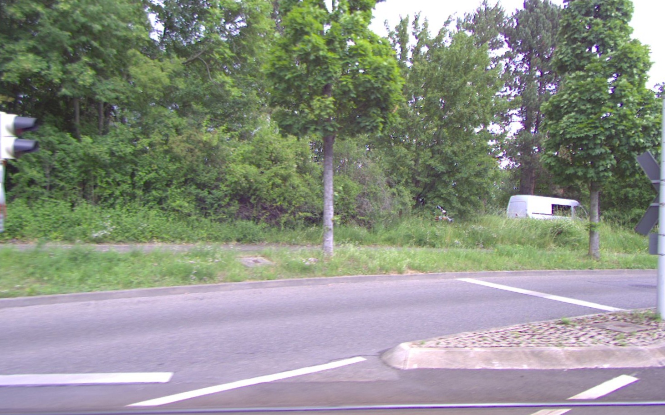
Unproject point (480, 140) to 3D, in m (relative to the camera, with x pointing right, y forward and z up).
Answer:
(6.40, 20.30, 2.78)

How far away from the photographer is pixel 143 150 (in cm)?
1394

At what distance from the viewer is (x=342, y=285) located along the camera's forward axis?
9.09 meters

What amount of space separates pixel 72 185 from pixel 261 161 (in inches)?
249

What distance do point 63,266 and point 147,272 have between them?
1519mm

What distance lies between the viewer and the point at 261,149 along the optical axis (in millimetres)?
16438

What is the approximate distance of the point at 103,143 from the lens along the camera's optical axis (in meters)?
12.7

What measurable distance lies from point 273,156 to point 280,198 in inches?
65.0

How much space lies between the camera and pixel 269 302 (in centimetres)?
729

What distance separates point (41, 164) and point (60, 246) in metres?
5.46

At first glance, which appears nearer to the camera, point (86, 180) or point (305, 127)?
point (305, 127)

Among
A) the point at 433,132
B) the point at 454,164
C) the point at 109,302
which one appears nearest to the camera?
the point at 109,302

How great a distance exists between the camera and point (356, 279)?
10147mm

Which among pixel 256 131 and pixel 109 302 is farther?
pixel 256 131

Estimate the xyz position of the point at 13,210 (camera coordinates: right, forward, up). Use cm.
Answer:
(-867, 1151, -6)

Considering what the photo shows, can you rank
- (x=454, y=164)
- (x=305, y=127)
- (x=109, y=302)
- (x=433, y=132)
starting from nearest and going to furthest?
(x=109, y=302) → (x=305, y=127) → (x=454, y=164) → (x=433, y=132)

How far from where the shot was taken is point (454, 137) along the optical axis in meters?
22.4

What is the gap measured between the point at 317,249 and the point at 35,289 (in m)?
6.78

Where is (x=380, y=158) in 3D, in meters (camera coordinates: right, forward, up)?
(2.11, 20.36, 2.09)

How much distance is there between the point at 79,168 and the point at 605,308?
44.7 feet

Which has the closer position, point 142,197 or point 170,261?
point 170,261

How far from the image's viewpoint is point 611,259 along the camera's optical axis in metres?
15.4

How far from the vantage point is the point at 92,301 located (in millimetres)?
6584
